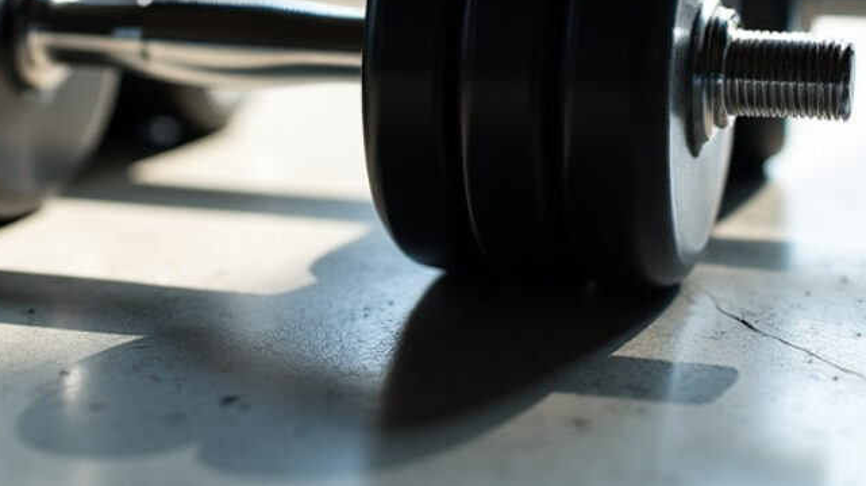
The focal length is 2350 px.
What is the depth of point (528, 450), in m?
0.72
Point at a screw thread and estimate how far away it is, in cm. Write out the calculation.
Location: (786, 76)
Opposite edges: (722, 70), (853, 81)
Size in the image = √((853 - 722)² + (81 - 70)²) = 131 px
True size ≈ 4.6 cm
Distance = focal length · true size / size in the image = 2350 · 4.6 / 131 = 82.5 cm
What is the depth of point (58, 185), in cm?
99.7
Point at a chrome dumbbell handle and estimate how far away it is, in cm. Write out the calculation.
Location: (335, 51)
Opposite edges: (16, 23), (853, 80)
Size in the image = √((853 - 16)² + (80 - 23)²) = 839 px
True size ≈ 33.3 cm
Distance = focal length · true size / size in the image = 2350 · 33.3 / 839 = 93.3 cm
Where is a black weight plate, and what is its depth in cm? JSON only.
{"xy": [642, 65], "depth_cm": 77.0}
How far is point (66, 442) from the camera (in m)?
0.73
